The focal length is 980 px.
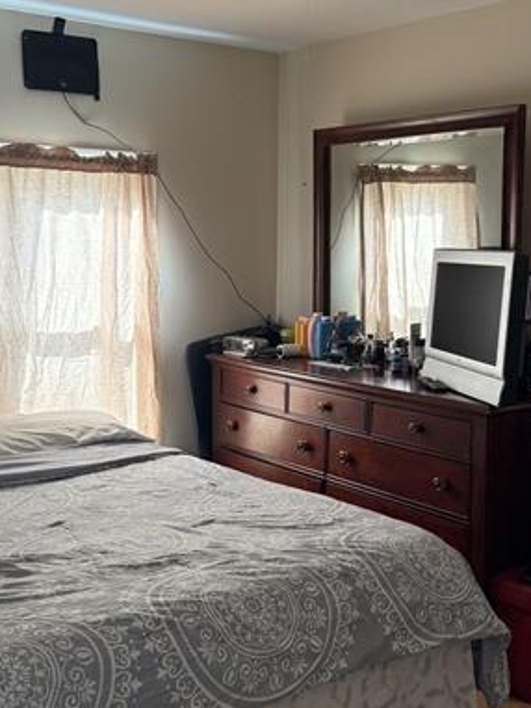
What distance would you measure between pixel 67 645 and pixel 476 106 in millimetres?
2818

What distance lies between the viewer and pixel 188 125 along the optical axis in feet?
15.3

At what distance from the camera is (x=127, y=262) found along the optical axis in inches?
176

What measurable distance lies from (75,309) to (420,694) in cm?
235

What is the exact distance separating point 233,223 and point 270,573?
2.71 metres

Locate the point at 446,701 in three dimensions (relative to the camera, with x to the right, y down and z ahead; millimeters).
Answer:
(505, 966, 2732)

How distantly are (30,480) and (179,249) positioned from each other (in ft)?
5.44

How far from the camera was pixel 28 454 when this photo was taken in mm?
3646

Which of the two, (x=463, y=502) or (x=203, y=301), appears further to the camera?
(x=203, y=301)

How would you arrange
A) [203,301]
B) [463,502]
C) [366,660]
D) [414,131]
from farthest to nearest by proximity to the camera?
[203,301] > [414,131] > [463,502] > [366,660]

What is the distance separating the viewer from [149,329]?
4.52 metres

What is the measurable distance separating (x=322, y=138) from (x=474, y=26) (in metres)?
0.89

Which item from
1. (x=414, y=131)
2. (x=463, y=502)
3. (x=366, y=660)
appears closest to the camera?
(x=366, y=660)

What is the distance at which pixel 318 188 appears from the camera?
4.61 m

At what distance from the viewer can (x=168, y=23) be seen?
14.4 feet

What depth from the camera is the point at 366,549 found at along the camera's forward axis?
2634 mm

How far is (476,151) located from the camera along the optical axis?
12.6ft

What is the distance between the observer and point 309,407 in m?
4.06

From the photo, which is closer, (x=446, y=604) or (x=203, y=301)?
(x=446, y=604)

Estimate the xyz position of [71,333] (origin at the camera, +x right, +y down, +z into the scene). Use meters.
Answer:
(-0.85, -0.09, 4.32)

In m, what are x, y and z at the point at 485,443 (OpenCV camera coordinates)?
(0.75, 0.30, 3.30)

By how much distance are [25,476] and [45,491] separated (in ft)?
0.50

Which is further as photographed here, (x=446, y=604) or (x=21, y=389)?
(x=21, y=389)
